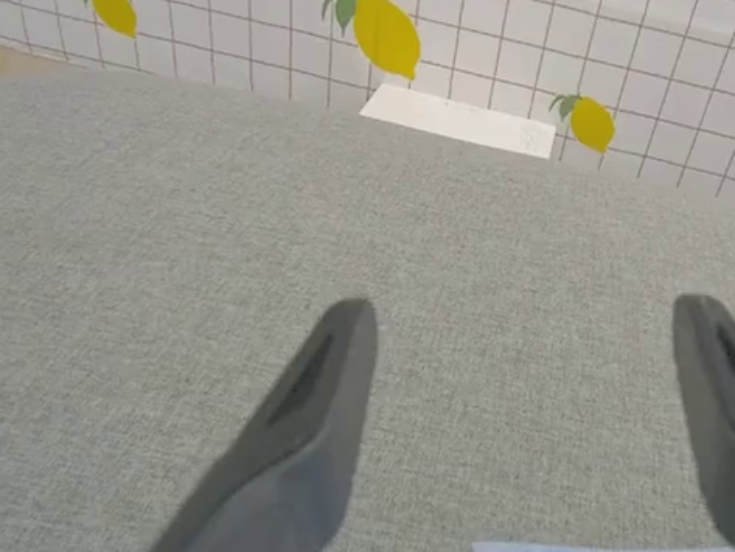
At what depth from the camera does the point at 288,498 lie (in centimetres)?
8.0

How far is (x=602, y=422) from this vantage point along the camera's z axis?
23.8 cm

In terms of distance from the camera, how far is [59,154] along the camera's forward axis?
0.356 metres

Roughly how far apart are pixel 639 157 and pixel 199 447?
2.553 feet

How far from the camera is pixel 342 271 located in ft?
0.959

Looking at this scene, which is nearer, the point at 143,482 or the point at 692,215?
the point at 143,482

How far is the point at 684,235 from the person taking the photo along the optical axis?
335 millimetres

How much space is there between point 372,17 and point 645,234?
635 mm

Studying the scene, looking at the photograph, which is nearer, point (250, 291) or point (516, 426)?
point (516, 426)

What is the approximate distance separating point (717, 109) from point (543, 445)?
727 mm

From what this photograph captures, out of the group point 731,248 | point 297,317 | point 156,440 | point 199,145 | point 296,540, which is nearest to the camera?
point 296,540

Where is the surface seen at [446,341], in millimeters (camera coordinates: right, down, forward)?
(28, 22, 264)

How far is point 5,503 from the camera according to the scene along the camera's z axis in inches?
8.32

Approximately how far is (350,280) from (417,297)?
0.026 metres

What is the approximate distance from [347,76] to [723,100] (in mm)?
450

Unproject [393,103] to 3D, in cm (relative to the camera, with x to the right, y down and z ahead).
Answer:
(3.4, -20.8, 90.4)

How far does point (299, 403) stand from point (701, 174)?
887 mm

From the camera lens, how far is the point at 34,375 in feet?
0.807

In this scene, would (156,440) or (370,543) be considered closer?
(370,543)

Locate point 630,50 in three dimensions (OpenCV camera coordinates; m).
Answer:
(0.295, -0.256, 0.812)

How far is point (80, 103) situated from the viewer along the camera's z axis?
402 mm

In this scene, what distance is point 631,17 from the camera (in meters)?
0.791

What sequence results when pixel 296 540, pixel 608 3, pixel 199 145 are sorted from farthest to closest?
1. pixel 608 3
2. pixel 199 145
3. pixel 296 540
